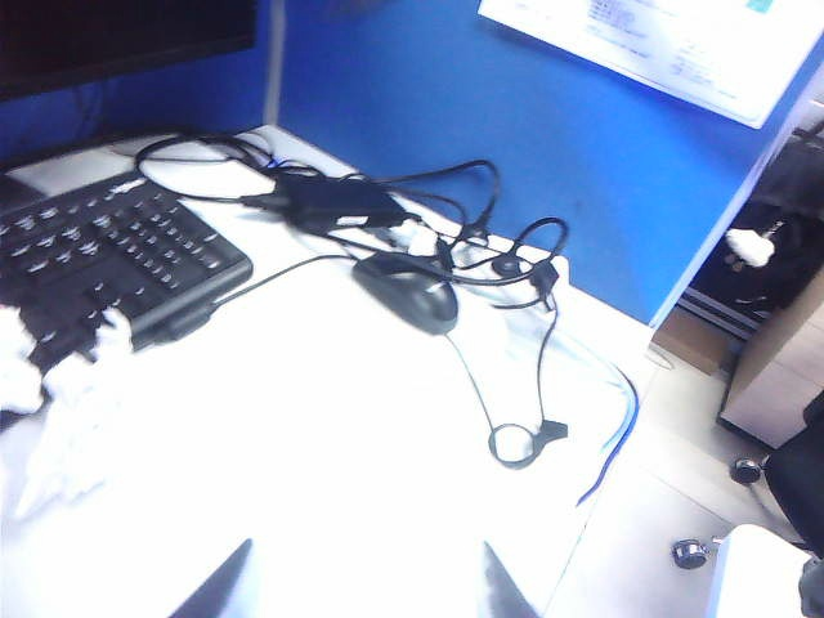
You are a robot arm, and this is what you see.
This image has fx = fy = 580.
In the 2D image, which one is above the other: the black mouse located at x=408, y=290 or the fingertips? the black mouse located at x=408, y=290
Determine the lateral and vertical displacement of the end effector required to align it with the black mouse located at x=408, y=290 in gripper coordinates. left: 7 mm and down: 147 mm
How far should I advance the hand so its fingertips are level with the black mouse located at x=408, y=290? 379 mm
